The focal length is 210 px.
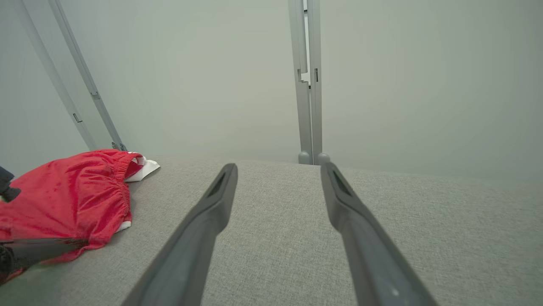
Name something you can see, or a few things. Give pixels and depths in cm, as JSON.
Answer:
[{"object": "gathered waistband", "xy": [123, 186], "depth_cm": 33.2}]

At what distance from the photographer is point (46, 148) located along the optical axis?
688 millimetres

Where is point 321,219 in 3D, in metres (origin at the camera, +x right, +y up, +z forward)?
(0.062, -0.083, 0.259)

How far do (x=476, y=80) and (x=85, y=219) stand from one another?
2.480 ft

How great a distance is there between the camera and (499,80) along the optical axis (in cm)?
43.1

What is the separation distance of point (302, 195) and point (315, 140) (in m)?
0.395

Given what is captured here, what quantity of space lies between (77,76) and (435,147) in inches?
54.26

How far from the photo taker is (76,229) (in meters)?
0.255

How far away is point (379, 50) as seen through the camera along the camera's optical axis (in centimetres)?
49.9

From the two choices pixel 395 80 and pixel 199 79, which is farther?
pixel 199 79

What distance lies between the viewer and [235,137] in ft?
2.610

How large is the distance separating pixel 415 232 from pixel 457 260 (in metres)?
0.042

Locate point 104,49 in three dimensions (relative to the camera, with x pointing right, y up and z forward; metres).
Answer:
(-0.696, 0.429, 0.847)

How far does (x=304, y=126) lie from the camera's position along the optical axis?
67.0cm

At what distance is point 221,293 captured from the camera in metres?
0.195

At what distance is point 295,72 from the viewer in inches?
23.72

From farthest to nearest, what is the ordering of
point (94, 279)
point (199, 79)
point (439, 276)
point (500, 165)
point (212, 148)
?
point (212, 148), point (199, 79), point (500, 165), point (94, 279), point (439, 276)
